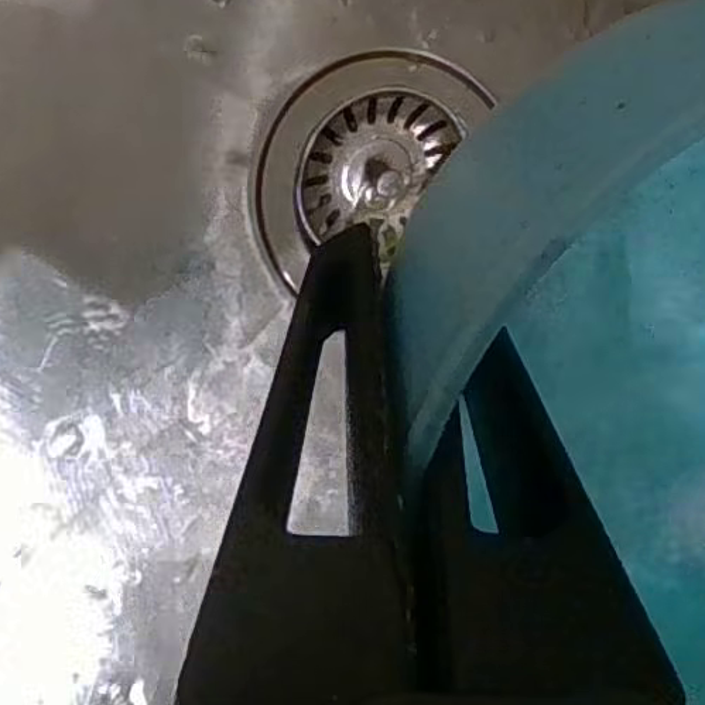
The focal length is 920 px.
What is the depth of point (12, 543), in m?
0.340
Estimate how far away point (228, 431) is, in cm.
35.7
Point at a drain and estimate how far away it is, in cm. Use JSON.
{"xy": [370, 127], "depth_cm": 36.9}
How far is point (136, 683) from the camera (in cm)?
35.4
